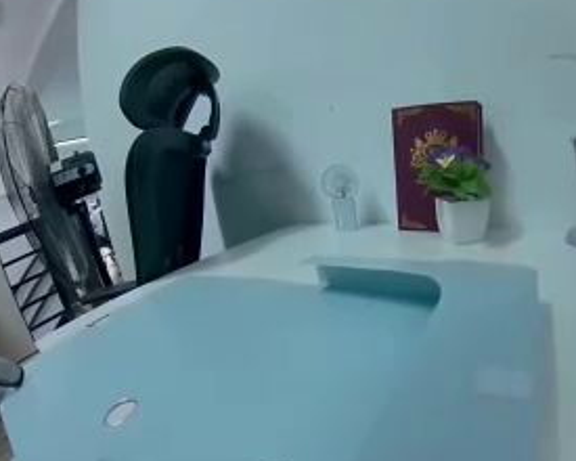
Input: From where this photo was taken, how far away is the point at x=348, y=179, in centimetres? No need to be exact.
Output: 62 centimetres
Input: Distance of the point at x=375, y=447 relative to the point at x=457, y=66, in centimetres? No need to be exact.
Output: 60 centimetres
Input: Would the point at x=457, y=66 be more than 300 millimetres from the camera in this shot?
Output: yes
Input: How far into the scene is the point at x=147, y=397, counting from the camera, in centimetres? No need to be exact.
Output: 18 centimetres
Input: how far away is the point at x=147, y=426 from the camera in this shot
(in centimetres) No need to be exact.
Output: 16 centimetres
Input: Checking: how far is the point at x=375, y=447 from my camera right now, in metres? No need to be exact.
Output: 0.08 metres
